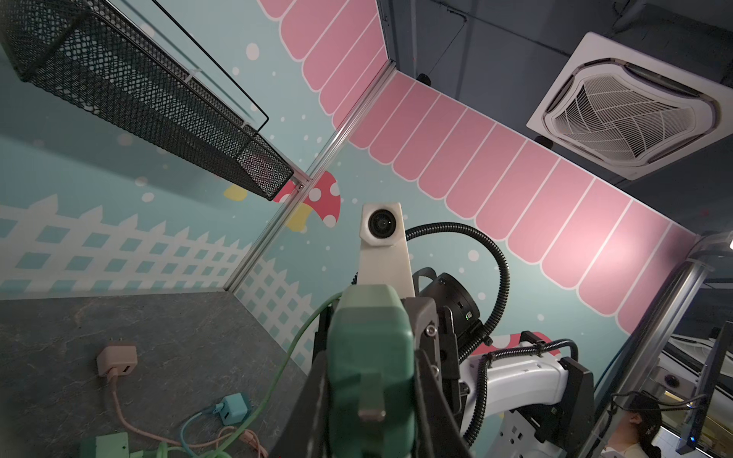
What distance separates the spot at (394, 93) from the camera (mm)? 921 mm.
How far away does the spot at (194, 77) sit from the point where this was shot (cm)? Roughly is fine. 44 cm.
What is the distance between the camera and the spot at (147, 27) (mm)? 393 mm.
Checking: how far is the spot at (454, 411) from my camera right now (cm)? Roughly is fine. 17 cm.
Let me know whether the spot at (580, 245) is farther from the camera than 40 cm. Yes.
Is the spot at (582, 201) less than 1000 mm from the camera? Yes.
